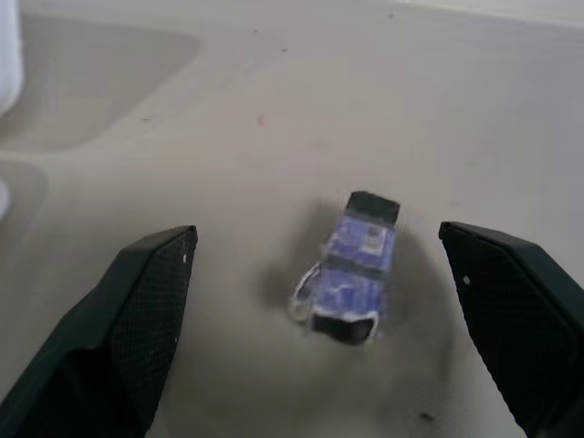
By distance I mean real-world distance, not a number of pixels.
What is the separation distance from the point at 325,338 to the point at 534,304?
0.152 feet

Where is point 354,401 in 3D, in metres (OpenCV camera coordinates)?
(0.016, 0.042, 0.082)

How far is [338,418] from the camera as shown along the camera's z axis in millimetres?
80

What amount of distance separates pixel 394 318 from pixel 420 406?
0.02 meters

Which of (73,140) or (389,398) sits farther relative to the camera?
(73,140)

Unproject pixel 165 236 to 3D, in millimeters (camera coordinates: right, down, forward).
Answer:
(-28, 4, 83)

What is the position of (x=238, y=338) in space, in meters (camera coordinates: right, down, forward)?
(-0.012, 0.030, 0.088)

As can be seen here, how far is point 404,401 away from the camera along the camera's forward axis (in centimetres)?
8.3

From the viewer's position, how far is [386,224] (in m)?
0.10

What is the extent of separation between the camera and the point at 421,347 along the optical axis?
9.1 centimetres

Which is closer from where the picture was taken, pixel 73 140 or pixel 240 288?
pixel 240 288

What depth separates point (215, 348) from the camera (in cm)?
8.6

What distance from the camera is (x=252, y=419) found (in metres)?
0.08

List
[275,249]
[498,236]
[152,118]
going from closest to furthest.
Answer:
1. [498,236]
2. [275,249]
3. [152,118]

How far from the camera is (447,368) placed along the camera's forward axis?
0.09m

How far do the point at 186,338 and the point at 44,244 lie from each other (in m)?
0.05

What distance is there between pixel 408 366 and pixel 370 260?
0.03 meters

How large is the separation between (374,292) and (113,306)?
56 mm

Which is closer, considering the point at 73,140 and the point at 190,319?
the point at 190,319

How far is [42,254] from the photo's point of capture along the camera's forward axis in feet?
0.32

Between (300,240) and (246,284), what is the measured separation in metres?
0.02

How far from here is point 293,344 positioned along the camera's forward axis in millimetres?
89

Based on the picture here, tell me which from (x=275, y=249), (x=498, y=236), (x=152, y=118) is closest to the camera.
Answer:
(x=498, y=236)
